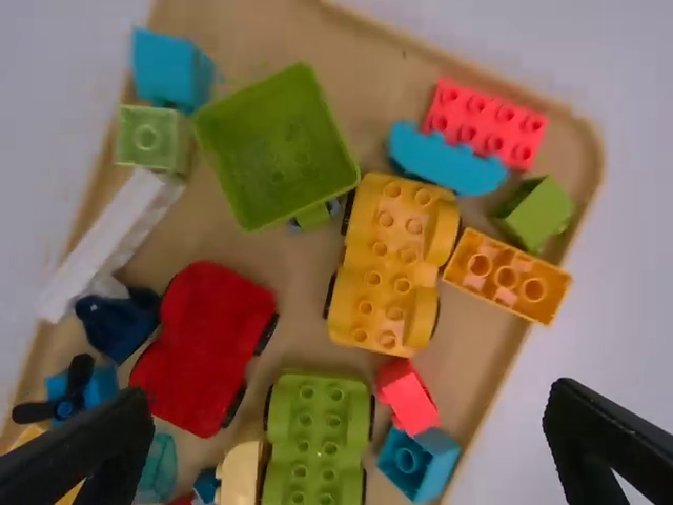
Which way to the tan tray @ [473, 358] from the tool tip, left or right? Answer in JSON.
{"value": "right"}
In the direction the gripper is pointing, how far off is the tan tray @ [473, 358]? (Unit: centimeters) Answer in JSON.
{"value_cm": 12.8}
